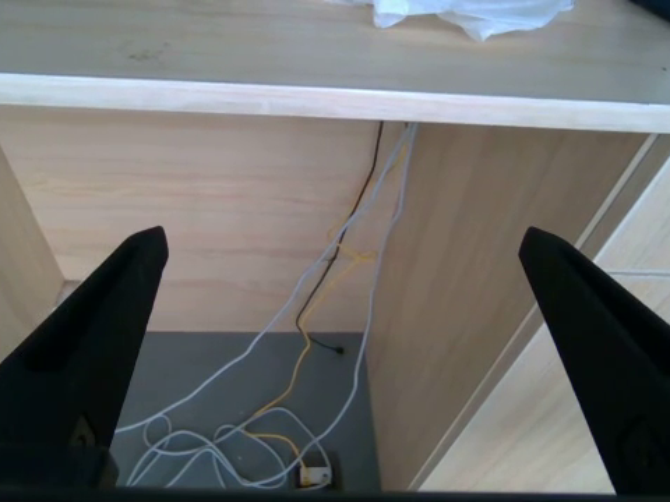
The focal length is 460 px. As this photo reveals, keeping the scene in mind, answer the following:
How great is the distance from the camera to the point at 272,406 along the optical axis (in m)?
1.142

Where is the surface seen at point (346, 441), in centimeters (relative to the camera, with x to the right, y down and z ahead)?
(2.7, 45.8, 110.7)

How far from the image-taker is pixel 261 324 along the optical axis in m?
1.256

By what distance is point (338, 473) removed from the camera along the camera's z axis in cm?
106.3

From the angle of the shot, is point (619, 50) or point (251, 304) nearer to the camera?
point (619, 50)

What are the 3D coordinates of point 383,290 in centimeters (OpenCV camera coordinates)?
(10.6, 9.1, 104.7)

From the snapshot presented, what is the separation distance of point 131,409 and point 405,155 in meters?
0.886

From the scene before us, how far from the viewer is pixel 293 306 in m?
1.203

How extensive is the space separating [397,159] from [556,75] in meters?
0.575

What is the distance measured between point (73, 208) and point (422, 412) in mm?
802

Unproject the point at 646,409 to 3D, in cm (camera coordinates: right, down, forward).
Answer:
(5.5, 2.8, 8.5)

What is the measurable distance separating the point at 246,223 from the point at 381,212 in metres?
0.292

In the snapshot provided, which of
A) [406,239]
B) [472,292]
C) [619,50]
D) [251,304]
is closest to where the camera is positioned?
[619,50]

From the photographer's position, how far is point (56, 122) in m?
0.815

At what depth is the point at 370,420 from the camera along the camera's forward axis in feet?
3.748

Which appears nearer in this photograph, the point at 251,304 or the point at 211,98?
the point at 211,98

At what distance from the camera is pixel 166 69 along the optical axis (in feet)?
0.768

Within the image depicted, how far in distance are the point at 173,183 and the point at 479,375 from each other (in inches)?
26.62

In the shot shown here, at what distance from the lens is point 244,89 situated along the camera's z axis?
0.225m

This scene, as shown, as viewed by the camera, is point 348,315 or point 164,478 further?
point 348,315

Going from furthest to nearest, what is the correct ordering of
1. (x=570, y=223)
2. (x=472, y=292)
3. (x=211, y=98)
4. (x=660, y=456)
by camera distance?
(x=472, y=292)
(x=570, y=223)
(x=211, y=98)
(x=660, y=456)

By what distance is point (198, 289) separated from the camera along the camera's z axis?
1.148m

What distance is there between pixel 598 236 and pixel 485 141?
254 mm
